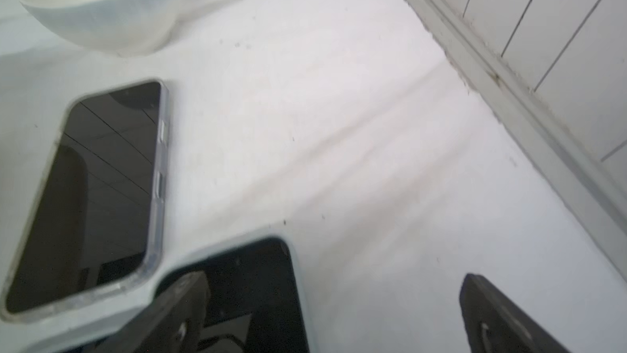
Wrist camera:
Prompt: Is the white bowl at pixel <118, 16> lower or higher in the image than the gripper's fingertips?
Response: Higher

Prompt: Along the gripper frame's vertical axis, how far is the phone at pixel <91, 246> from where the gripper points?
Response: Down by 3.2 cm

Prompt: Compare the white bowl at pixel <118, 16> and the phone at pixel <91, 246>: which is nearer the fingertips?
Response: The phone

